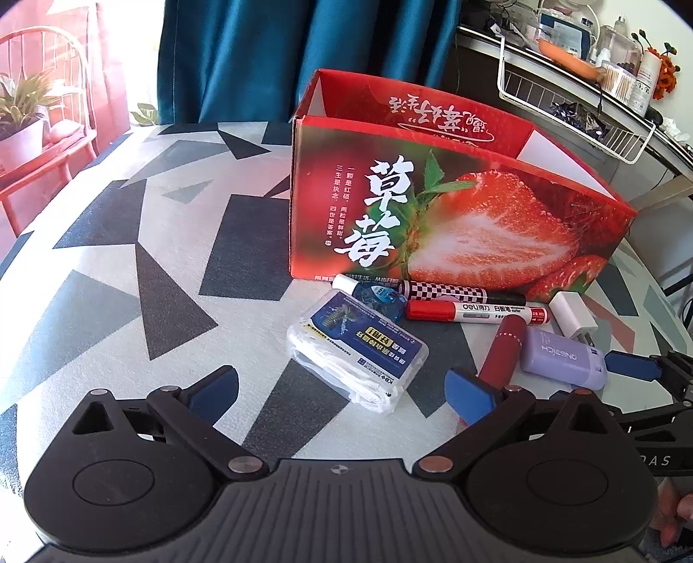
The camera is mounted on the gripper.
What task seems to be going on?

Picking up small items from a table, perhaps to put them in a box.

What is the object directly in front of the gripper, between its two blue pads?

It is a small white package in clear plastic with a dark blue label.

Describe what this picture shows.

Black gripper arms with blue pads reach over a table with a geometric pattern, where a red strawberry box stands behind a small plastic-wrapped package, markers and other small items.

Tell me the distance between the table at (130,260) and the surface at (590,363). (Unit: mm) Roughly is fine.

400 mm

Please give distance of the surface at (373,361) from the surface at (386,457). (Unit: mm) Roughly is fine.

57 mm

